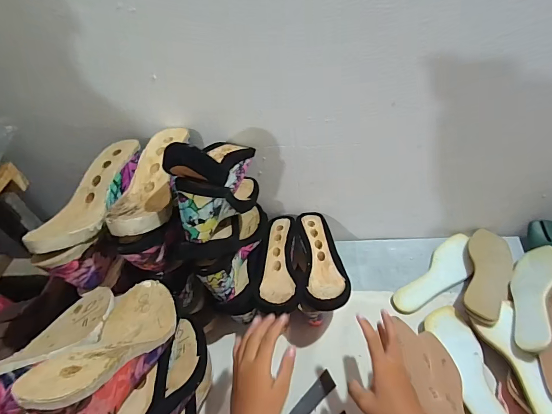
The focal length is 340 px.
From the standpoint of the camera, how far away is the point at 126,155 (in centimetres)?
57.4

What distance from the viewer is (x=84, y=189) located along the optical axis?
0.554 meters

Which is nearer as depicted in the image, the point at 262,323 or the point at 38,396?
the point at 38,396

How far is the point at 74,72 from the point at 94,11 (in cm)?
9.8

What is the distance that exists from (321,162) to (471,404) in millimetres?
466

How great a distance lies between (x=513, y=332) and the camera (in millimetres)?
537

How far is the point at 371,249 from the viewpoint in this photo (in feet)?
2.500

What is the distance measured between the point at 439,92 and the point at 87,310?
0.596 meters

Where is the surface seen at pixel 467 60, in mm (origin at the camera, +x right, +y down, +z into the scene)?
(285, -217, 474)

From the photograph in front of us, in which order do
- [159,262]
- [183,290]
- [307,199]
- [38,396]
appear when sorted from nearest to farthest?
[38,396], [159,262], [183,290], [307,199]

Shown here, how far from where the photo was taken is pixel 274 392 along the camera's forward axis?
42.8 cm

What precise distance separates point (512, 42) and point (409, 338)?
0.489m

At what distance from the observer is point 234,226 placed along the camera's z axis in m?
0.574

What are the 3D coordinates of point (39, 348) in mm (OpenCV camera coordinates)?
(-278, 167, 437)

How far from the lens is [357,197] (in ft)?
2.322

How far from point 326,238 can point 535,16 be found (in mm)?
479

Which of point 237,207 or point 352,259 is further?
point 352,259

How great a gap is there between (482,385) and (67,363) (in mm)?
571

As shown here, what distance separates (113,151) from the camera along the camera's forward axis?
0.592 m

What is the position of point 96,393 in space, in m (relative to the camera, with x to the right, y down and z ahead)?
(-0.149, 0.156, 0.305)

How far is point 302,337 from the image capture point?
0.652 meters

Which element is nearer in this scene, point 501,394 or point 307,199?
point 501,394

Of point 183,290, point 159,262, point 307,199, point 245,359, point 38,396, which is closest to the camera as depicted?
point 38,396
